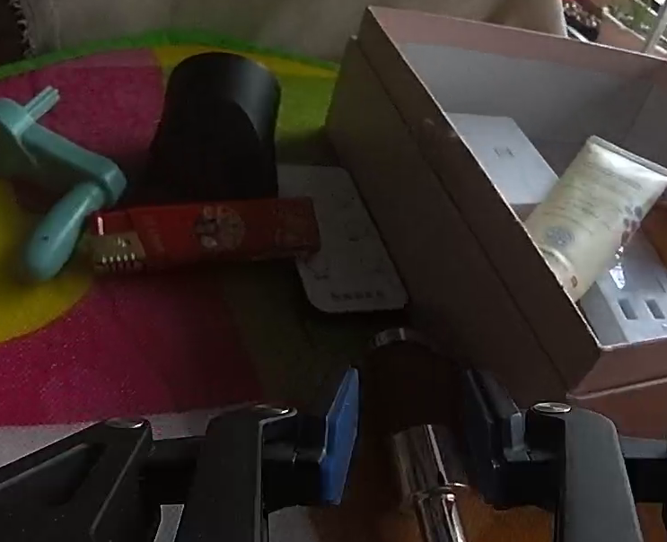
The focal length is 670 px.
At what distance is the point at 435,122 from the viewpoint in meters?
0.223

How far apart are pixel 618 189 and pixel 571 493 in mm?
223

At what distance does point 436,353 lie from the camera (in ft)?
0.688

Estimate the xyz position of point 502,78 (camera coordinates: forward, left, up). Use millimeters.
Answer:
(325, -85, 98)

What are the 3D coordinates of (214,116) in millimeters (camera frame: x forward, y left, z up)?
(244, 45, 57)

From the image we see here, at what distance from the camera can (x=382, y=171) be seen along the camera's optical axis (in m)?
0.263

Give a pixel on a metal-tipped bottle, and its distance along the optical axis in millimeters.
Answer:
(421, 432), 186 millimeters

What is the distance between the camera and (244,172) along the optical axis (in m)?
0.247

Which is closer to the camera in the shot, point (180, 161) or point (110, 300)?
point (110, 300)

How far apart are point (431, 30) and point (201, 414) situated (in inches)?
7.96

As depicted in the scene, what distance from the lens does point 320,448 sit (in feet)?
0.328

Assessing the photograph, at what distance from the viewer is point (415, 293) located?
0.242 m

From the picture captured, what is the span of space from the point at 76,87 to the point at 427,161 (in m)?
0.179

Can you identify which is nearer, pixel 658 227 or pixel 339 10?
pixel 658 227

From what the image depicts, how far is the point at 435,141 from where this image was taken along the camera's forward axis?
225 millimetres

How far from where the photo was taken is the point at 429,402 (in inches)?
7.97

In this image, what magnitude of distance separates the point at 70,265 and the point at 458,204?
0.441ft
